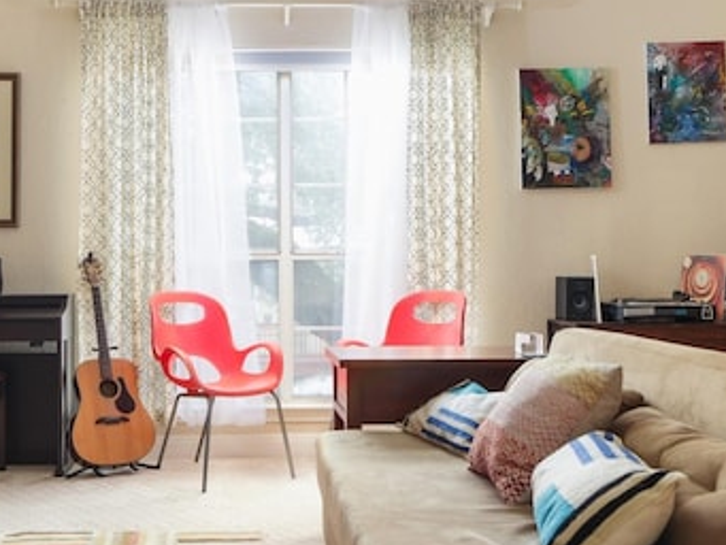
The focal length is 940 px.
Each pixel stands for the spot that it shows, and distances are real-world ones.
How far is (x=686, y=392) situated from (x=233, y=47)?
3.25 m

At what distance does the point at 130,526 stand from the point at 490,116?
277cm

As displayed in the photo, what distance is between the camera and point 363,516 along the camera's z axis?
2140mm

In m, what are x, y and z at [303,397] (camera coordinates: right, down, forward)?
(-0.32, 0.67, 5.04)

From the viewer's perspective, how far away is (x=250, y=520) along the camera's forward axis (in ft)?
11.8

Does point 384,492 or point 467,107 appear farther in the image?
point 467,107

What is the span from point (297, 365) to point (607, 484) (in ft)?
10.8

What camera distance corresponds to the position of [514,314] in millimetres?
4990

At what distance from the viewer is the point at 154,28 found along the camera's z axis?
185 inches

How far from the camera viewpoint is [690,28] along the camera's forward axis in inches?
198

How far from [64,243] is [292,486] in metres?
1.73

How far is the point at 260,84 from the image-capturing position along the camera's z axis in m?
4.95

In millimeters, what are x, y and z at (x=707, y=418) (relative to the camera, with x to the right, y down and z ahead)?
(766, 325, 2171)

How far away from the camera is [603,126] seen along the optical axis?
4.96m

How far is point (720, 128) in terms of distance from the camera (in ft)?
16.5

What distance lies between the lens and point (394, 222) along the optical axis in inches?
190

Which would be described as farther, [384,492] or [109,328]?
[109,328]

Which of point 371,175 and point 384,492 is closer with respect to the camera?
point 384,492

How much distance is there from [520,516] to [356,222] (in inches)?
111

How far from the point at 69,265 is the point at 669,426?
3.37 metres

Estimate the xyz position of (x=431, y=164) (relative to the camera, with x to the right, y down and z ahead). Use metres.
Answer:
(0.34, -0.55, 4.85)
